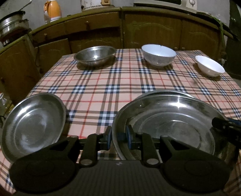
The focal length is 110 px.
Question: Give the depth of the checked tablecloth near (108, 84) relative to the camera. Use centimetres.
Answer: 31.9cm

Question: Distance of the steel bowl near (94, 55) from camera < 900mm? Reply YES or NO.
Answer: YES

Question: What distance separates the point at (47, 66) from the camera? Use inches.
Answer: 30.9in

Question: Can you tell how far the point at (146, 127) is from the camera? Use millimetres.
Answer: 192mm

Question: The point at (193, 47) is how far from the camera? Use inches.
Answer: 22.8in

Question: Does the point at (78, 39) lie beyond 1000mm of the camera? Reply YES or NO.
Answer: NO

